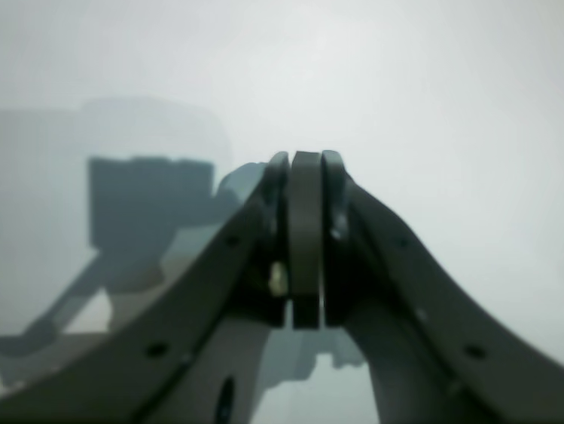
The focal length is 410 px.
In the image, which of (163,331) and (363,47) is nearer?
(163,331)

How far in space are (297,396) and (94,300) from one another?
0.300ft

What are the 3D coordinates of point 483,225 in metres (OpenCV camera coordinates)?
(0.085, 0.006, 0.165)

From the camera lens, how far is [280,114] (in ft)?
0.49

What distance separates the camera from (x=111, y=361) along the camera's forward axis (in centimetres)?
5.9

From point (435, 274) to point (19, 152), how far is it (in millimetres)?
139

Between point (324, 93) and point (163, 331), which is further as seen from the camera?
point (324, 93)

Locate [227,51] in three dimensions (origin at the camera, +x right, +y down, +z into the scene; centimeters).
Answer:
(-1.8, -5.4, 14.2)

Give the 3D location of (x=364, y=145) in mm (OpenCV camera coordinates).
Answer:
(32, -25, 153)

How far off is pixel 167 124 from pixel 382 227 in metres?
0.09

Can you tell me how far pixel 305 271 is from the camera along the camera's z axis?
3.52 inches

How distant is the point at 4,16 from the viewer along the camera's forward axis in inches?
5.40

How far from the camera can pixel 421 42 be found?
14.4 centimetres

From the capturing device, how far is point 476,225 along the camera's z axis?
16.5cm

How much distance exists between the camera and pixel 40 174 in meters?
0.15

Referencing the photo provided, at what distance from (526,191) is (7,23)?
19.4 cm

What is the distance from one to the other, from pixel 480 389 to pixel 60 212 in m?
0.15

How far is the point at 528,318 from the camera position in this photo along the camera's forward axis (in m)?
0.18

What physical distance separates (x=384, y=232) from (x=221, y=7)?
0.325 ft

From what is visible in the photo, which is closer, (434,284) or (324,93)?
(434,284)

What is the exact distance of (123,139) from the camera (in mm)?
149
